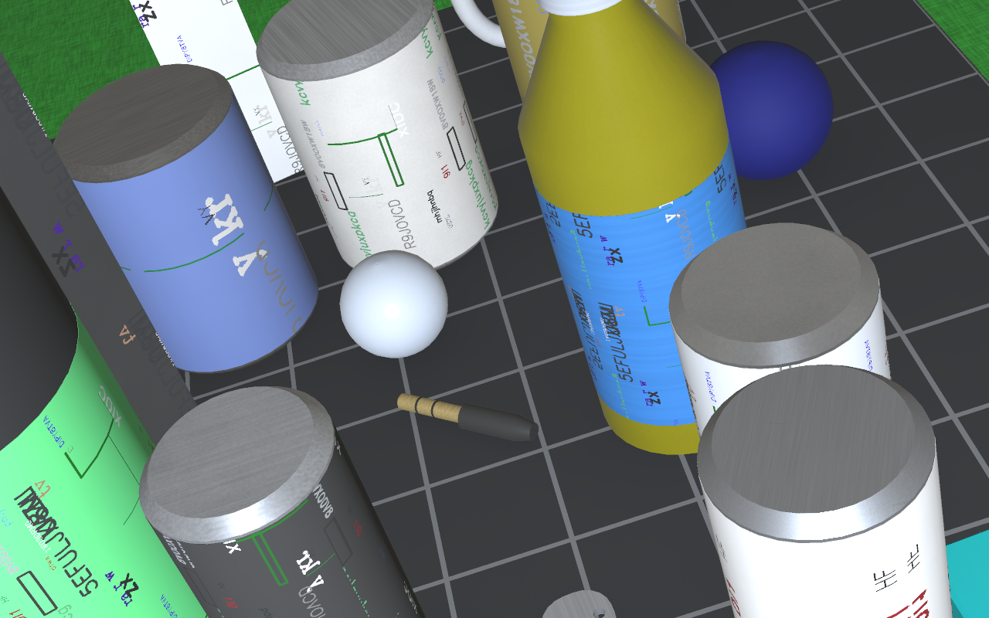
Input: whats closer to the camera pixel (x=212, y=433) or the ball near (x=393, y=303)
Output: pixel (x=212, y=433)
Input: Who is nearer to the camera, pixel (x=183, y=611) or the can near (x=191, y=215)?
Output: pixel (x=183, y=611)
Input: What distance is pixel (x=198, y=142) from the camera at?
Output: ~555 mm
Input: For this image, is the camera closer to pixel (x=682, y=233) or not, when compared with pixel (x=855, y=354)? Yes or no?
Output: no
